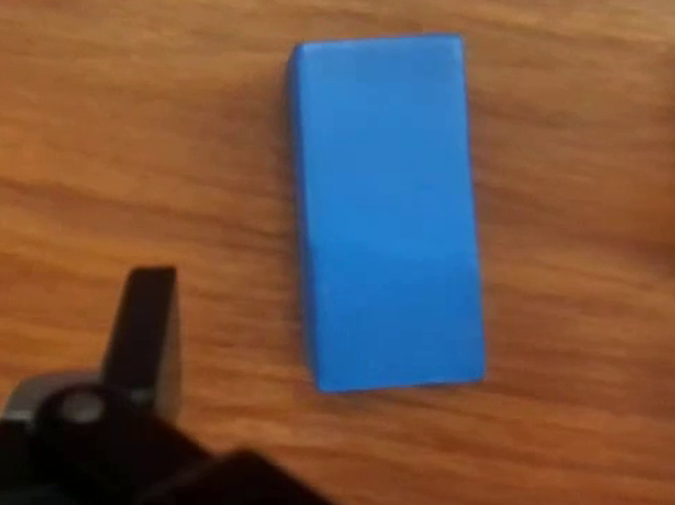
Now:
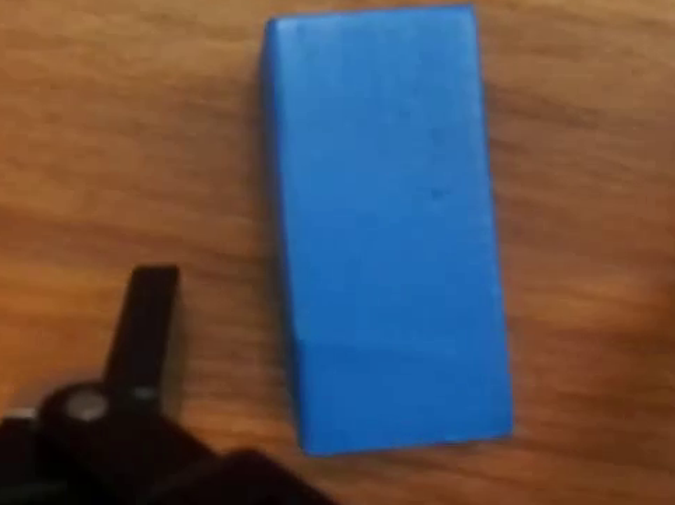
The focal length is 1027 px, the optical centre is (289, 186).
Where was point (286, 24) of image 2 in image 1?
[309, 47]
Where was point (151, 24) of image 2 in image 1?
[196, 37]
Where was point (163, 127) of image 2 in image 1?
[205, 124]
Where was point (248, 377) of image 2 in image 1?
[272, 329]
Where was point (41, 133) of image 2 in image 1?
[104, 127]
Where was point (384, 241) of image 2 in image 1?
[385, 224]
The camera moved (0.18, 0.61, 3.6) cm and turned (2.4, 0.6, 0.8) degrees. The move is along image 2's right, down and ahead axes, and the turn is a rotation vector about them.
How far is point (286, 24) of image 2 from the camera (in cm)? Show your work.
Same point in image 1: (309, 47)
Lens distortion: small
Without the rotation = (309, 47) rotated by (-2.4, -0.6, -0.8) degrees = (297, 90)
Shift in y = 90 − 24 = 66 px
Pixels from centre = 90 − 186 = -96 px
Depth = (focal length × move down − pixels from centre × move ahead) / shift = (1027 × 0.61 − (-96) × 3.6) / 66 = (626.47 − (-345.6)) / 66 = 972.07 / 66 = 14.7 cm
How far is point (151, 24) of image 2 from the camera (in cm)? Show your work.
Same point in image 1: (196, 37)
Lens distortion: small
Without the rotation = (196, 37) rotated by (-2.4, -0.6, -0.8) degrees = (184, 82)
Shift in y = 82 − 24 = 58 px
Pixels from centre = 82 − 186 = -104 px
Depth = (focal length × move down − pixels from centre × move ahead) / shift = (1027 × 0.61 − (-104) × 3.6) / 58 = (626.47 − (-374.4)) / 58 = 1000.87 / 58 = 17.3 cm
